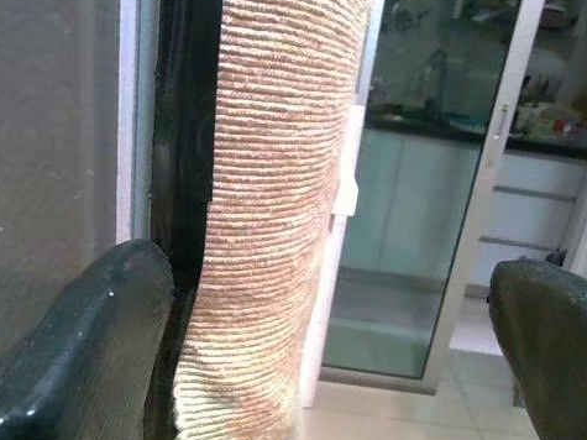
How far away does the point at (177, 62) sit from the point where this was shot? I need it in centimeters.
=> 10.1 centimeters.
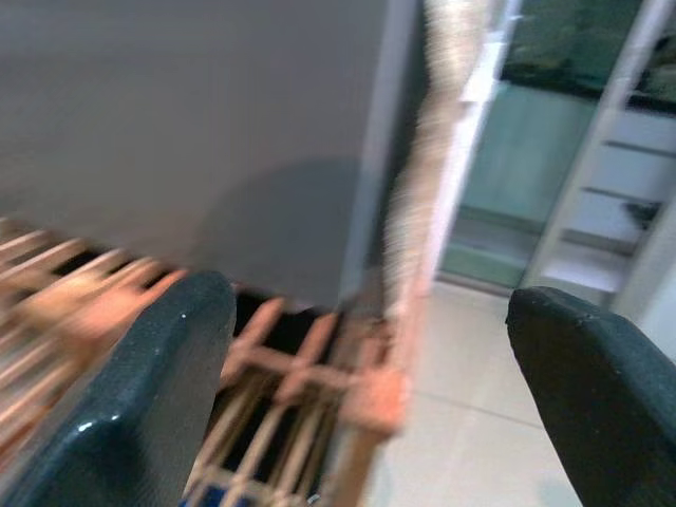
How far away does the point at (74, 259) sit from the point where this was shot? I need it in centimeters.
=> 43.3 centimeters.
